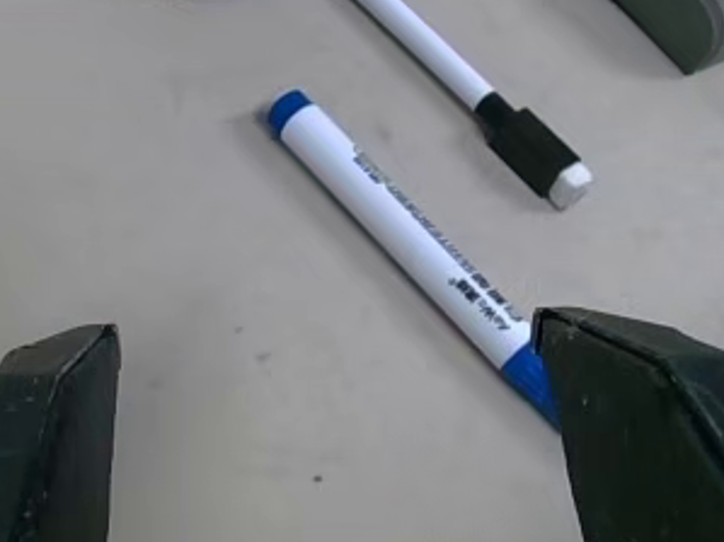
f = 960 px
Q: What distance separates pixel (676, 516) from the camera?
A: The depth of pixel (676, 516) is 0.08m.
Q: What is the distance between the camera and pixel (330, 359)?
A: The depth of pixel (330, 359) is 0.22m.
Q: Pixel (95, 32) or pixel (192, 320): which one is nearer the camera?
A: Weighing pixel (95, 32) against pixel (192, 320) for camera distance, the nearer is pixel (192, 320).
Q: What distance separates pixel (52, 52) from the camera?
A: Relative to the camera, pixel (52, 52) sits at a depth of 0.25m.
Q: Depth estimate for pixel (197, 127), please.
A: Pixel (197, 127) sits 0.25m from the camera.
